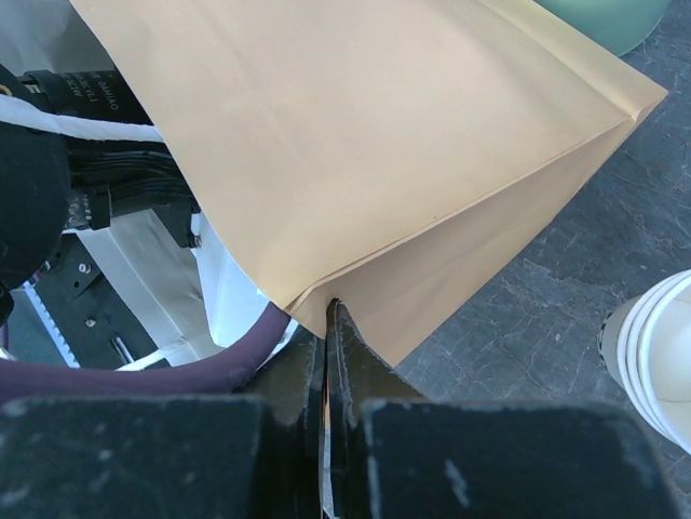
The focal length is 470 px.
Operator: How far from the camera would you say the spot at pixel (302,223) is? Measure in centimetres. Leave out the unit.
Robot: 14.4
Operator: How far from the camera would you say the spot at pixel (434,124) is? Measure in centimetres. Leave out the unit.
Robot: 18.1
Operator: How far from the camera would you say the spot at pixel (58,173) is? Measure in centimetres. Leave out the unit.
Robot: 9.7
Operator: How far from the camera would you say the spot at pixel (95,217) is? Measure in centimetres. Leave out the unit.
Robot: 16.9
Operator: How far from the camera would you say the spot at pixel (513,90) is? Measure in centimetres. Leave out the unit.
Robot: 20.4
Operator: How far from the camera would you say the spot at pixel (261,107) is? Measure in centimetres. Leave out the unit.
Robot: 16.9
